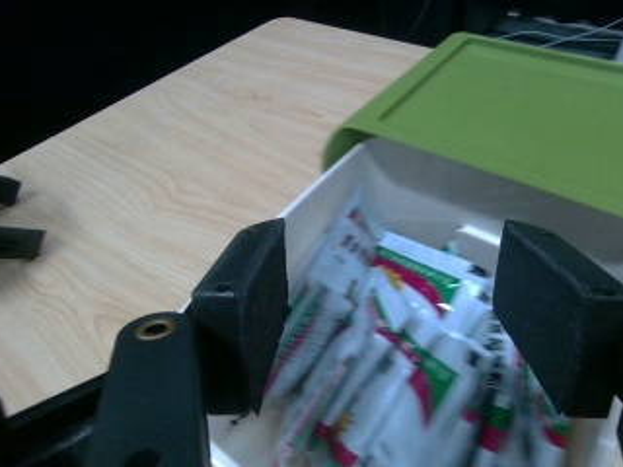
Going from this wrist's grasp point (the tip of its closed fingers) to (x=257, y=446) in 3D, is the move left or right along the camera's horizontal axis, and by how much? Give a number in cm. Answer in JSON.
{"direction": "left", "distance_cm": 4.1}

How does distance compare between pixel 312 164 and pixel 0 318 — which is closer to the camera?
pixel 0 318

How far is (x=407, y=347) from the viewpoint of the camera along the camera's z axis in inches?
6.55

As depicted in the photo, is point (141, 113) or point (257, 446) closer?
point (257, 446)

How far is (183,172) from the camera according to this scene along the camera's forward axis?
405 mm

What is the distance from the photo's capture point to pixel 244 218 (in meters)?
0.349

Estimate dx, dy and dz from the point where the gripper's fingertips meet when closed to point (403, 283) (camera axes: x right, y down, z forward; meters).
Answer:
(0.030, 0.020, 0.108)

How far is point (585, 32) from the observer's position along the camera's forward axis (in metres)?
1.711

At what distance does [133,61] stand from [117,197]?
31.14 inches

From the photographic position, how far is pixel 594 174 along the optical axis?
6.18 inches

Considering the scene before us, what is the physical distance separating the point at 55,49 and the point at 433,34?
119.1 cm

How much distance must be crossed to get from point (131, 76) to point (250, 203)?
85.8 centimetres

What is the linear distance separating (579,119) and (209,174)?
30.3 centimetres

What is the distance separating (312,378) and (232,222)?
190 mm

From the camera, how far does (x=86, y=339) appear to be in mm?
292

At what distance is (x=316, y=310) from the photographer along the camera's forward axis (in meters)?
0.194

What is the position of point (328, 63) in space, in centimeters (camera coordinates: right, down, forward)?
(2.1, -21.1, 52.2)

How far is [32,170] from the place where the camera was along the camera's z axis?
0.440m

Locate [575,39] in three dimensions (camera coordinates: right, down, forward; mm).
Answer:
(1125, -828, 1698)

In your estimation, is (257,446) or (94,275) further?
(94,275)

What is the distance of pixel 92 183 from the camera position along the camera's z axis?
411 millimetres

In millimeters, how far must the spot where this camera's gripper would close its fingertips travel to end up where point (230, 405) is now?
54

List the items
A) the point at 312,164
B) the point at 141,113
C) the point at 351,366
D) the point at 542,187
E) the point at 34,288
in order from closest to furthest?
the point at 542,187 → the point at 351,366 → the point at 34,288 → the point at 312,164 → the point at 141,113

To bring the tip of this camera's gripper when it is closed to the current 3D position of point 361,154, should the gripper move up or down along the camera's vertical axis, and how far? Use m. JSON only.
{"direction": "up", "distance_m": 0.045}

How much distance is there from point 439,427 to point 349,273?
0.087 metres

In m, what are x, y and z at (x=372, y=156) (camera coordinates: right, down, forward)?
(0.031, -0.038, 0.209)

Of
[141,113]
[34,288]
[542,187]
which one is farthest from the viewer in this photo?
[141,113]
